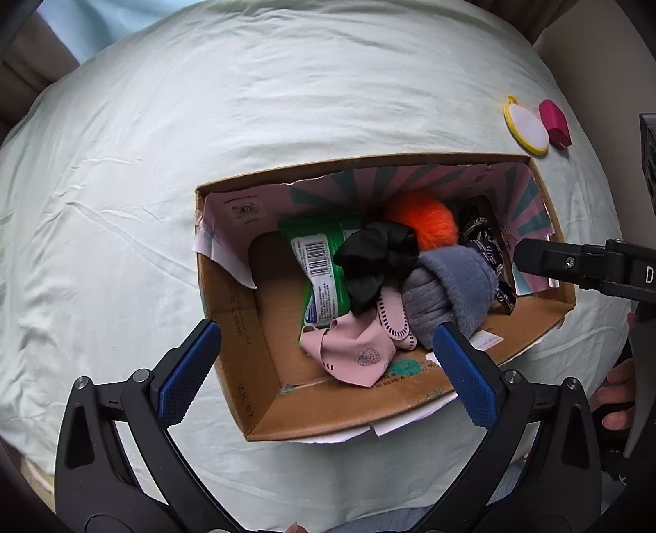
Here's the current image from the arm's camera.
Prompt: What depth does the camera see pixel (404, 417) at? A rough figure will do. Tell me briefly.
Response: Approximately 139 millimeters.

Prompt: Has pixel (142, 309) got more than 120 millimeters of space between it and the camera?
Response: yes

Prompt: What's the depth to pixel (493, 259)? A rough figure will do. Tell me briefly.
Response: Somewhere near 212 millimeters.

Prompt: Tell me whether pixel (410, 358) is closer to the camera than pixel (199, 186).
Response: no

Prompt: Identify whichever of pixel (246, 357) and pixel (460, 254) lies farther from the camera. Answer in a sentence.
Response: The farther one is pixel (460, 254).

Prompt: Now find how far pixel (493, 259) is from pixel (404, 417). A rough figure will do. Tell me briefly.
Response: Straight line: 171 millimeters.

